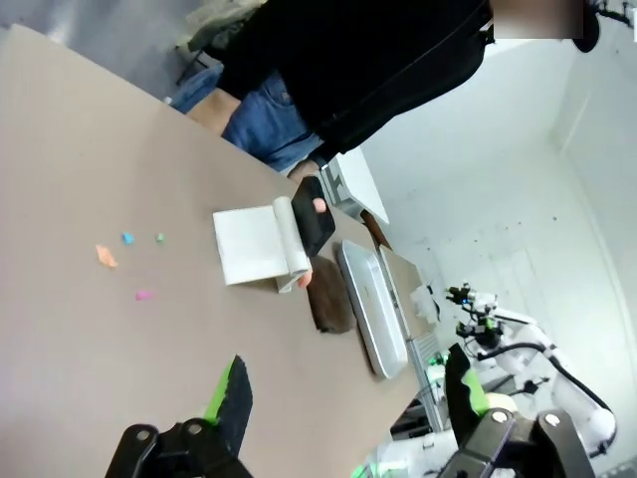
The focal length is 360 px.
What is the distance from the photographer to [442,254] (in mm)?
3823

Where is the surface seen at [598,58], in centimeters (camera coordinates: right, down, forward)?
(200.9, -133.5, 176.1)

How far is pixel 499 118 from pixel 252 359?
3.318 m

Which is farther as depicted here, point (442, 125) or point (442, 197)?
point (442, 197)

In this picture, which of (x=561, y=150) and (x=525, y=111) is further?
(x=561, y=150)

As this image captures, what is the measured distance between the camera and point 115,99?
0.373 meters

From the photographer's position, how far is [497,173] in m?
3.644

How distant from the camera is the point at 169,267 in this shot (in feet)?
1.226

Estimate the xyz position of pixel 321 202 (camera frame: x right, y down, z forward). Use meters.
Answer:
(0.004, -0.053, 0.458)

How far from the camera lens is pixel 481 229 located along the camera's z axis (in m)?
3.659

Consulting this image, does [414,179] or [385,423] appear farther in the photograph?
[414,179]

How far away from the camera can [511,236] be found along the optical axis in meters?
3.498

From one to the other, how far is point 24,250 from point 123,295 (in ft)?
0.354

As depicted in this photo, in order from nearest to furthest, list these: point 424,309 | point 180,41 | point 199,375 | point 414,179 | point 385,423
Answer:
1. point 199,375
2. point 385,423
3. point 180,41
4. point 424,309
5. point 414,179

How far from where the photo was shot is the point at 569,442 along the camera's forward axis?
0.065 metres

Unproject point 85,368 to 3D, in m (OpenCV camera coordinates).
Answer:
(-0.189, 0.101, 0.236)

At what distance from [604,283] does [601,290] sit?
3.17 inches

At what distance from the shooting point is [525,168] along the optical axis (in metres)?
3.502

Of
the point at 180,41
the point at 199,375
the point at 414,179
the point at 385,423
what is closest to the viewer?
the point at 199,375

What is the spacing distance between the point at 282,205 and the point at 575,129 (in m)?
3.495

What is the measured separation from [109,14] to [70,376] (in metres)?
1.800

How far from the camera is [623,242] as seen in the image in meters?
2.498

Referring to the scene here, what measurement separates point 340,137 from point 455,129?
2647mm
